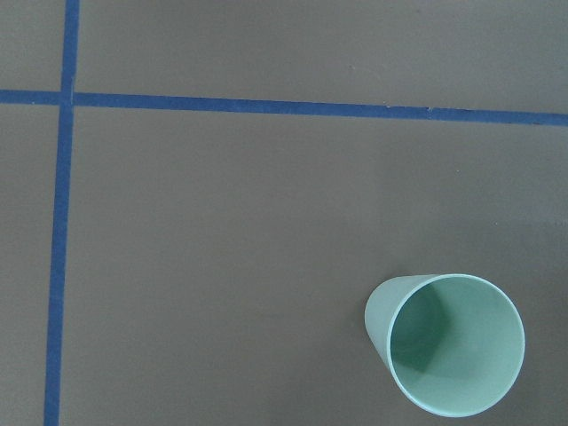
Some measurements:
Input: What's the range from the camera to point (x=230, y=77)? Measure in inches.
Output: 11.8 in
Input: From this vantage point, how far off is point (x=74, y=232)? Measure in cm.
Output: 28.6 cm
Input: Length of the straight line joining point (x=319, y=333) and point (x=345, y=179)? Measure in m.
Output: 0.112 m
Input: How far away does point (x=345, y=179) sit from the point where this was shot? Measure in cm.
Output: 30.0 cm
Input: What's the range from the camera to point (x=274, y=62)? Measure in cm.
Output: 30.1 cm
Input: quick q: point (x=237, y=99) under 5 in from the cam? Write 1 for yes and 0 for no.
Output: 0
